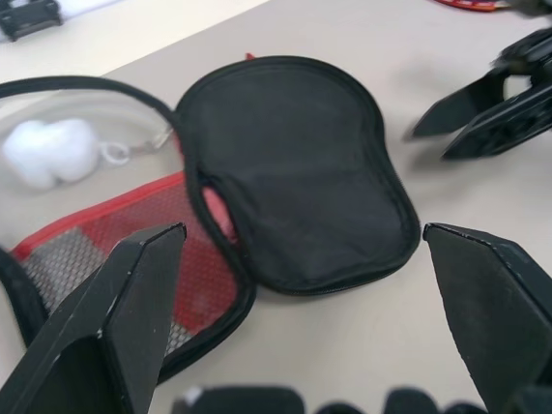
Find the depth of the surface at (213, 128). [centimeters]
32.4 cm

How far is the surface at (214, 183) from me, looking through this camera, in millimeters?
280 mm

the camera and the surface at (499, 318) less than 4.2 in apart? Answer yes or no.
yes

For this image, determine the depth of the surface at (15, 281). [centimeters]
22.2 cm

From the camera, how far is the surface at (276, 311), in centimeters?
22.9 cm

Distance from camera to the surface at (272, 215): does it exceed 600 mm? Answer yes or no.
no

